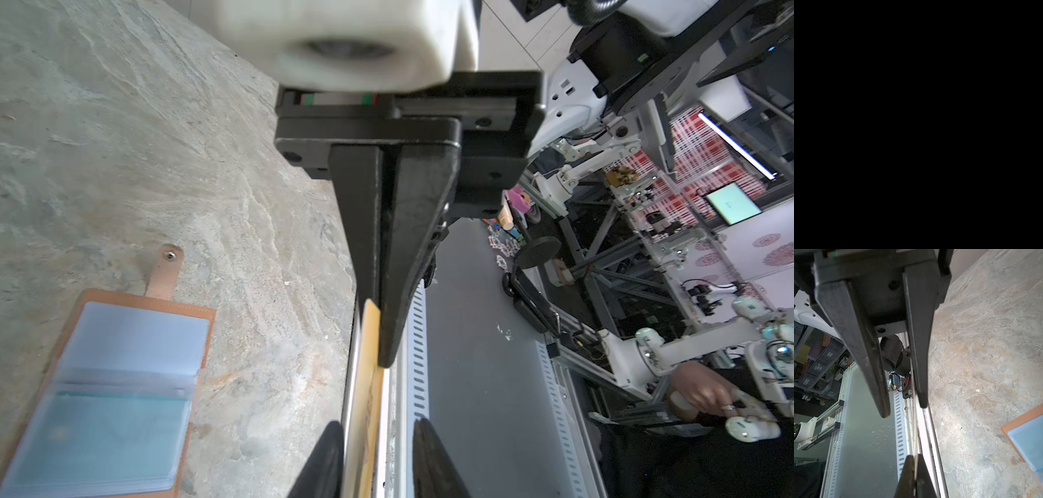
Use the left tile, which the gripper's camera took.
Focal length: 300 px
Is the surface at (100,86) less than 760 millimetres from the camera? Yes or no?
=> Yes
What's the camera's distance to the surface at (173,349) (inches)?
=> 10.1 inches
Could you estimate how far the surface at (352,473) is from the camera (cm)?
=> 8.3 centimetres
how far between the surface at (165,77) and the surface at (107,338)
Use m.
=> 0.363 metres
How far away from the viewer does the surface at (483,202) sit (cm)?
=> 15.1 centimetres
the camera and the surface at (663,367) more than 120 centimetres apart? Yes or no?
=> No
